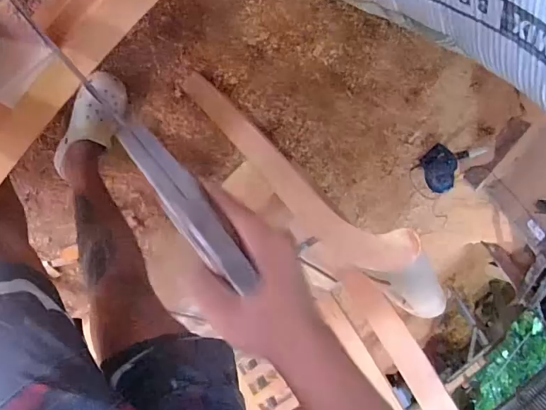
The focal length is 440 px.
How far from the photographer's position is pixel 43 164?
889mm

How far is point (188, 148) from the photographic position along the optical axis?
1.14 metres

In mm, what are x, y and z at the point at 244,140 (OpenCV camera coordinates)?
(-52, -121, 825)

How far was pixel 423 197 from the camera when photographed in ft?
7.24

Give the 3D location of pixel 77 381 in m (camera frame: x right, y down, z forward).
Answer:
(-0.194, 0.182, 0.386)

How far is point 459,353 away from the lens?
17.507ft

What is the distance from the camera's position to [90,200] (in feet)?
2.55

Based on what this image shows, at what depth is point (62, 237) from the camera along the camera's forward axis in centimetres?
105.3

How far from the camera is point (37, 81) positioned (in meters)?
0.38

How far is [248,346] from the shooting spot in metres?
0.30

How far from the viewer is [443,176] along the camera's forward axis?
1.87 meters

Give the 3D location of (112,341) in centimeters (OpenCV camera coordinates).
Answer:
(-22.9, 20.0, 58.1)
